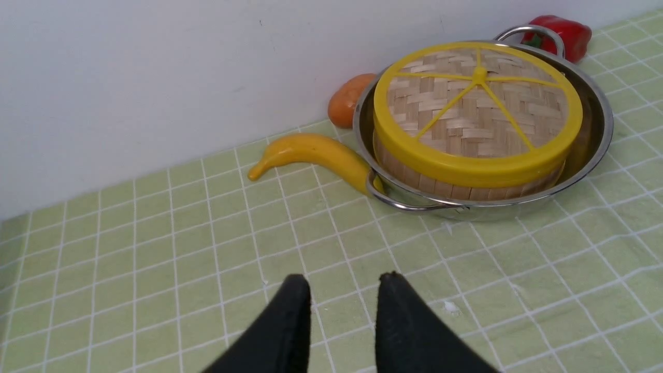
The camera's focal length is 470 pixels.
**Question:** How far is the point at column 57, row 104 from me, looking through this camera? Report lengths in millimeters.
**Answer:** 538 mm

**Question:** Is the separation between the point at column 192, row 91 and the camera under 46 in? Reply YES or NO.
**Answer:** YES

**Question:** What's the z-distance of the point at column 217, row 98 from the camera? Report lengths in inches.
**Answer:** 23.5 in

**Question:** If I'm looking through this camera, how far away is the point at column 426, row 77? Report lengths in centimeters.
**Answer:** 52.5 cm

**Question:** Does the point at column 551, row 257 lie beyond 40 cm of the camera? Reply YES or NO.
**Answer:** YES

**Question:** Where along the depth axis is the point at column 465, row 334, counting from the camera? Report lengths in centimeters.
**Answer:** 43.6 cm

